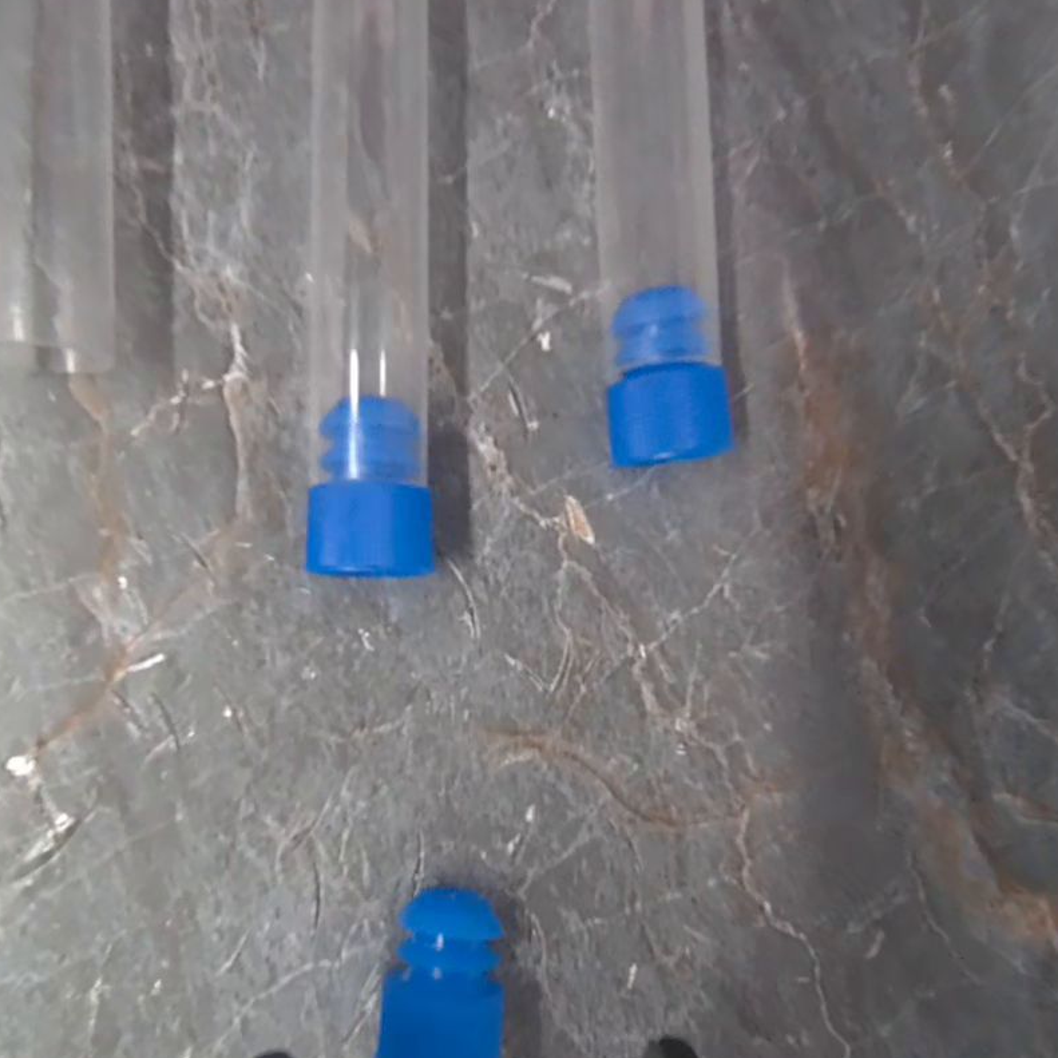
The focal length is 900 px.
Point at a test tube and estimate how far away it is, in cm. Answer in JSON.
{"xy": [633, 145], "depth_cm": 12.2}
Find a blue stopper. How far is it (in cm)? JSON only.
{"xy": [446, 997], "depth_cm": 11.5}
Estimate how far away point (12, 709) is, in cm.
11.5
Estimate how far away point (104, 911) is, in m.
0.117
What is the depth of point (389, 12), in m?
0.121
